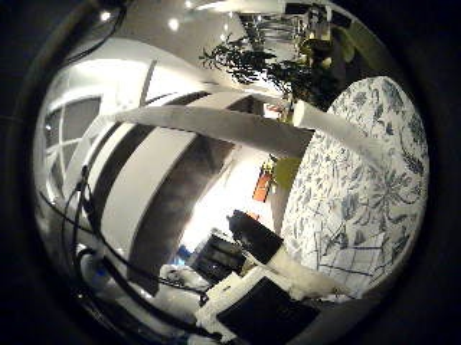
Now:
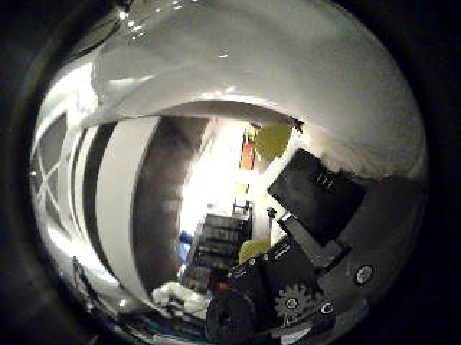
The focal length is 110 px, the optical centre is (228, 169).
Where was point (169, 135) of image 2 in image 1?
[198, 153]
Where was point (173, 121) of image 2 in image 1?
[206, 141]
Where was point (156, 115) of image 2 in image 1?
[192, 131]
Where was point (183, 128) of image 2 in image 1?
[212, 150]
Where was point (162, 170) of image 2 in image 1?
[184, 180]
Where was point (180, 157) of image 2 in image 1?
[202, 174]
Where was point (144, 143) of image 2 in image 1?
[178, 152]
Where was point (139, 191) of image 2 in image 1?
[160, 192]
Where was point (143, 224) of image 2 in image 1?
[152, 223]
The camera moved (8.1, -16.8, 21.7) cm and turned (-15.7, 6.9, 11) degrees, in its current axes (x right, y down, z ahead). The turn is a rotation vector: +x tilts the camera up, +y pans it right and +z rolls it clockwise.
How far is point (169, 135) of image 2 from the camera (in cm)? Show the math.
Same point in image 1: (198, 153)
Lens distortion: too large to triangulate
Depth by eye ≈ 182.8 cm
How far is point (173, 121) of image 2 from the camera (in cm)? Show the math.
Same point in image 1: (206, 141)
Lens distortion: too large to triangulate
Depth by eye ≈ 173.5 cm
